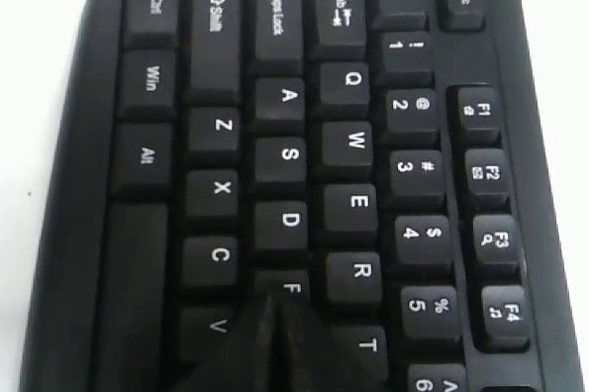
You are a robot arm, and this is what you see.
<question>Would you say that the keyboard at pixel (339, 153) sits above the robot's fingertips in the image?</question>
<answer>yes</answer>
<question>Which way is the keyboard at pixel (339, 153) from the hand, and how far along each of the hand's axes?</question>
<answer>1.8 centimeters right, 4.2 centimeters up and 3.5 centimeters forward</answer>
